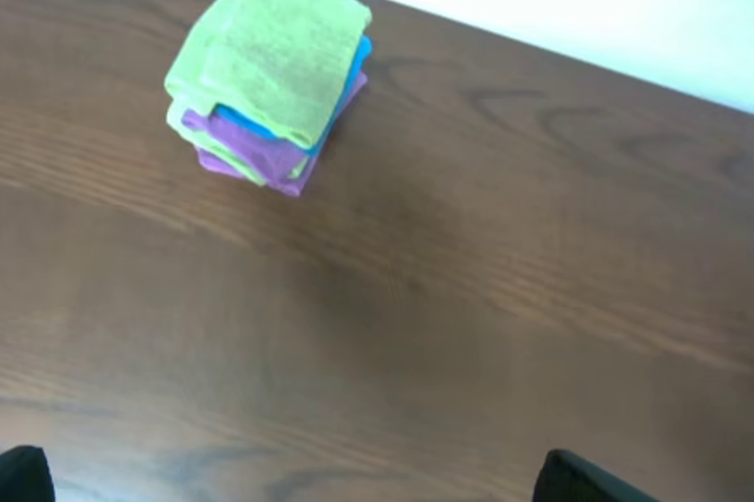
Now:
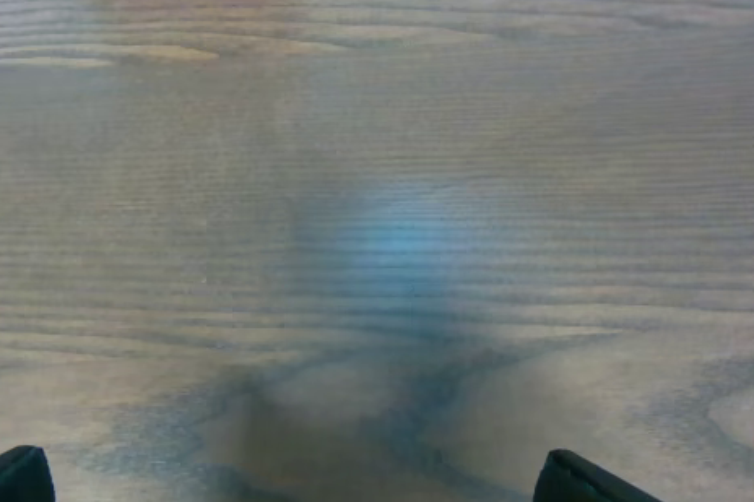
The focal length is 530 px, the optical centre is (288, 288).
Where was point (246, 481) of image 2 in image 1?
[209, 498]
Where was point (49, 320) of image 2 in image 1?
[133, 394]
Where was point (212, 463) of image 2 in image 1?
[196, 487]
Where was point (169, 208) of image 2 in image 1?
[204, 346]
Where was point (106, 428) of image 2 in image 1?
[152, 457]
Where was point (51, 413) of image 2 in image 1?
[127, 443]
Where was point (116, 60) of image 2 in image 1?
[194, 231]
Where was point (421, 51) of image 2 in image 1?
[364, 284]
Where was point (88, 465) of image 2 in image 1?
[141, 473]
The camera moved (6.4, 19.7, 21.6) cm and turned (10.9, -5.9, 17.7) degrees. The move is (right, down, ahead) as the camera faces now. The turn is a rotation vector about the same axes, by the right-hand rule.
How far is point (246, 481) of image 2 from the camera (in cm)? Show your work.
In image 1: (209, 498)
Lens distortion: small
Without the rotation = (209, 498) rotated by (-10.9, 5.9, -17.7) degrees = (349, 631)
Disparity in y = 631 - 481 = 150 px
Pixels from centre = 631 - 288 = 343 px
Depth = (focal length * move down - pixels from centre * move ahead) / disparity = (530 * 19.7 - 343 * 21.6) / 150 = (10441 - 7408.8) / 150 = 3032.2 / 150 = 20.2 cm
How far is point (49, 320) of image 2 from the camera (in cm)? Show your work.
In image 1: (133, 394)
Lens distortion: small
Without the rotation = (133, 394) rotated by (-10.9, 5.9, -17.7) degrees = (239, 536)
Disparity in y = 536 - 320 = 216 px
Pixels from centre = 536 - 288 = 248 px
Depth = (focal length * move down - pixels from centre * move ahead) / disparity = (530 * 19.7 - 248 * 21.6) / 216 = (10441 - 5356.8) / 216 = 5084.2 / 216 = 23.5 cm
